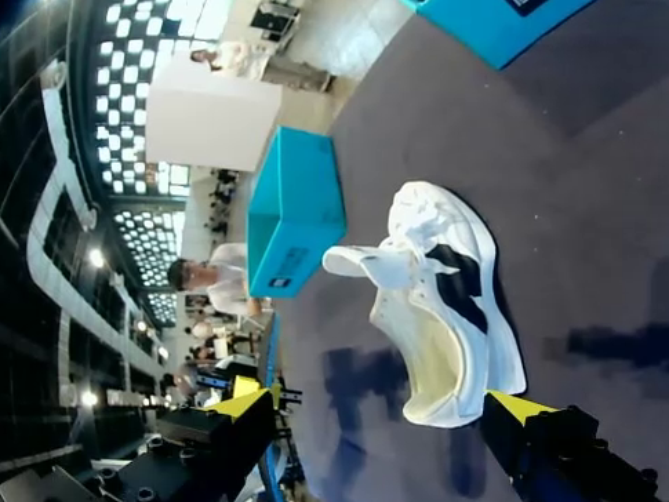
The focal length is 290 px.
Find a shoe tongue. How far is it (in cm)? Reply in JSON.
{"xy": [382, 266], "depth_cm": 24.0}
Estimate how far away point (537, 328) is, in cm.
25.6
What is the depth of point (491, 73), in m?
0.281
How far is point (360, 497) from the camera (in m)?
0.523
